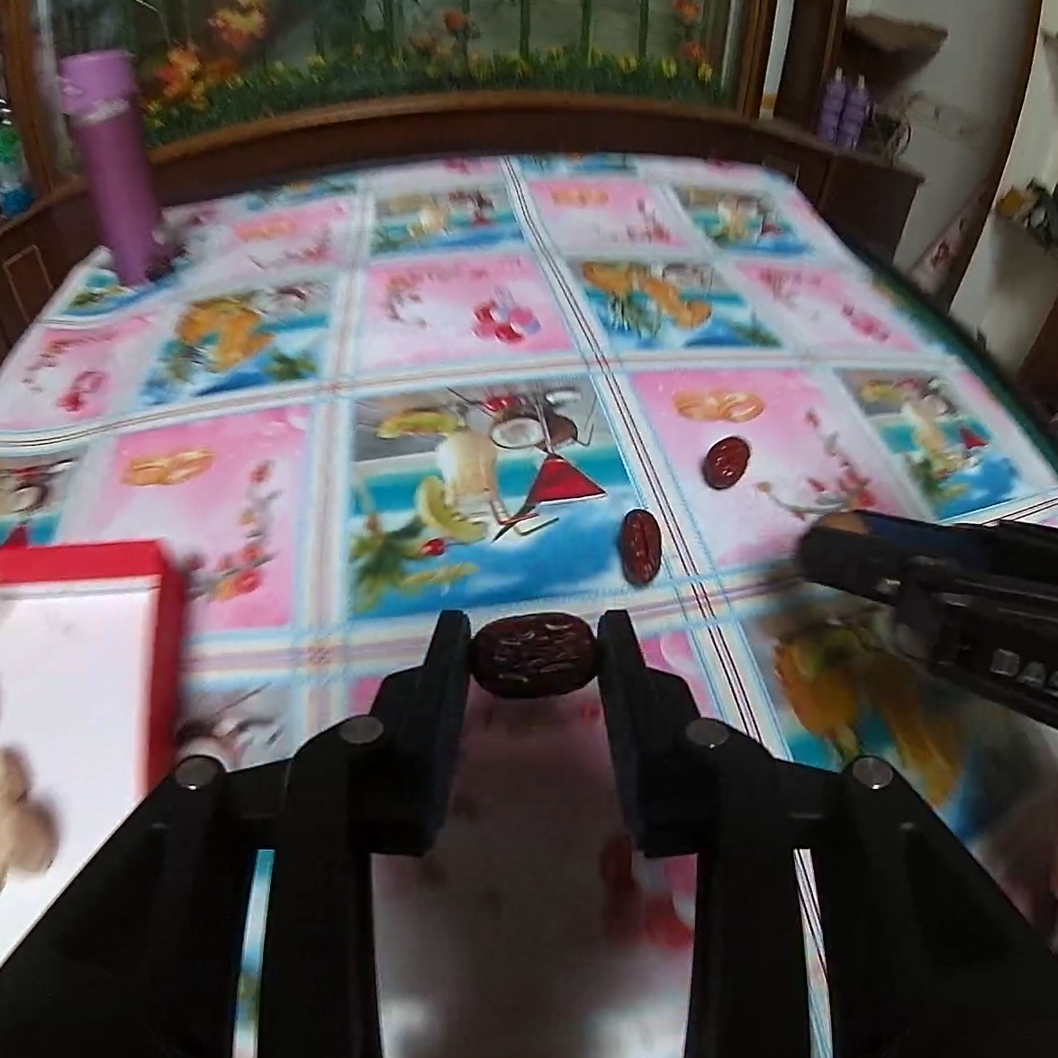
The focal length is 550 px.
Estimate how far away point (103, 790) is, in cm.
12.4
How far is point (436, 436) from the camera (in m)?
0.25
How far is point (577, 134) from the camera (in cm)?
104.6
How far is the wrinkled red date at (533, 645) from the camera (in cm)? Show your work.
Actual span ≈ 1.8 cm
Edges: (533, 614), (533, 697)
Apparent span = 697 - 614 = 83 px
Depth = focal length × actual span / apparent span = 550 × 1.8 / 83 = 11.9 cm
